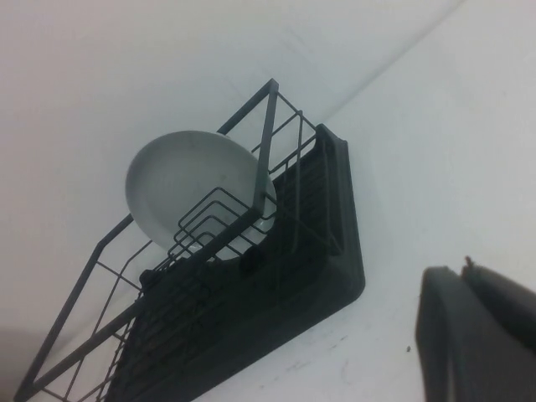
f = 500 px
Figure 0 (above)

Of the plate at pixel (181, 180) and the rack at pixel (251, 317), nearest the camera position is the rack.
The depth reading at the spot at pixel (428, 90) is 0.603 m.
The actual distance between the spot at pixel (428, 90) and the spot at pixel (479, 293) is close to 0.550 m.
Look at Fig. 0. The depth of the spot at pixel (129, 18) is 0.731 m.
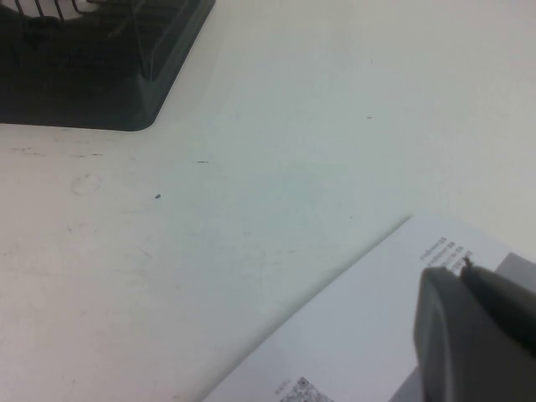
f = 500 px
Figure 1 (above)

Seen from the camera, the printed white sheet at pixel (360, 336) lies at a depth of 0.250 m.
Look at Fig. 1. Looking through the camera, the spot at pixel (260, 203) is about 0.336 m away.
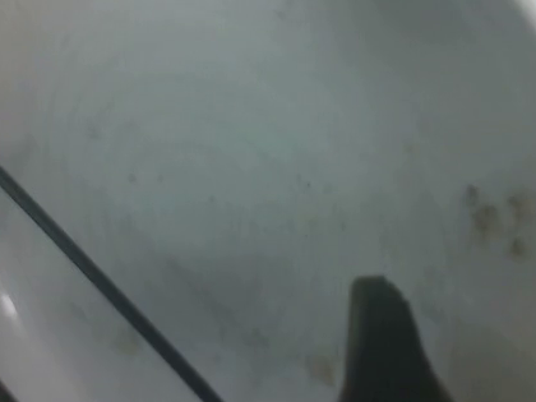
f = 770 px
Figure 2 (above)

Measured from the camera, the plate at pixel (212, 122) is 0.156 m away.
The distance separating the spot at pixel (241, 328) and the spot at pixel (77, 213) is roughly 0.051 m.
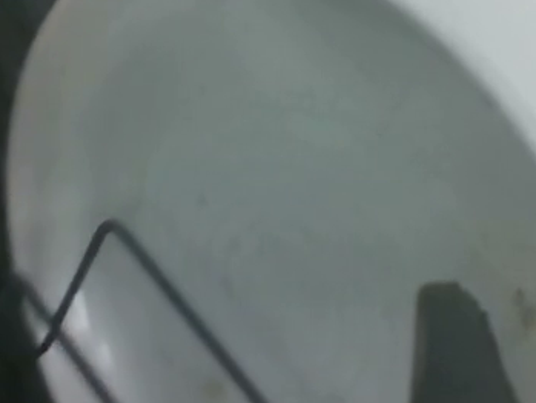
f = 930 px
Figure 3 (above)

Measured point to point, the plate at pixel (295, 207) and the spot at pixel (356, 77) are 0.041 m apart.
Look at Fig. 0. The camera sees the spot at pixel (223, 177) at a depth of 0.612 m.
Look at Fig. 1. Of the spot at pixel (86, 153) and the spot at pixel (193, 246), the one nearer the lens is the spot at pixel (193, 246).
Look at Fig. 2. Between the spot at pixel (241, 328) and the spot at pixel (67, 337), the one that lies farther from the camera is the spot at pixel (67, 337).
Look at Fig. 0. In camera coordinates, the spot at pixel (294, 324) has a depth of 0.473 m.
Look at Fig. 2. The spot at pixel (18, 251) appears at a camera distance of 0.202 m.
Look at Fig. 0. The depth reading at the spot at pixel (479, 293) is 0.099 m.
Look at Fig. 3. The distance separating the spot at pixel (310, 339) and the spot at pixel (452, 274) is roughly 0.049 m.
